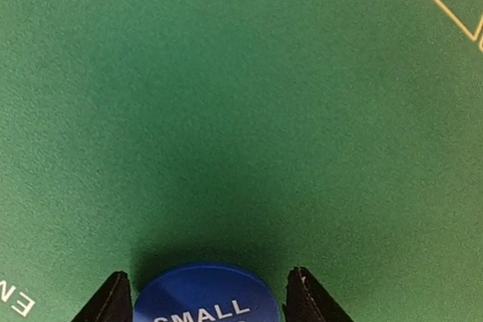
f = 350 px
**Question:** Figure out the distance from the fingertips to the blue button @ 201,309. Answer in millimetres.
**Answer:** 8mm.

